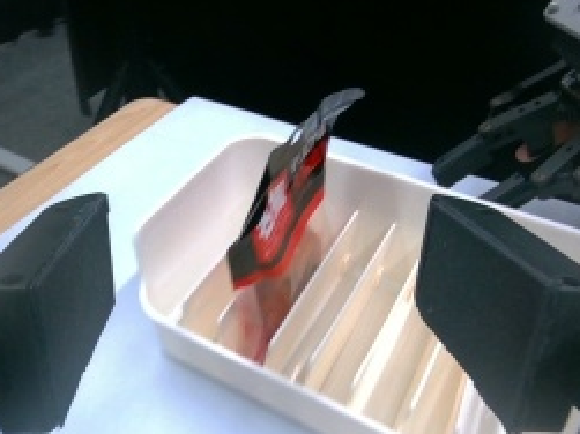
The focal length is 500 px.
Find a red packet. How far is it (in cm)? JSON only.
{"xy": [278, 211], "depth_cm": 23.2}
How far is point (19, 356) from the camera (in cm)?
7.7
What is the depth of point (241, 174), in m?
0.35
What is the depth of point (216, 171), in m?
0.33
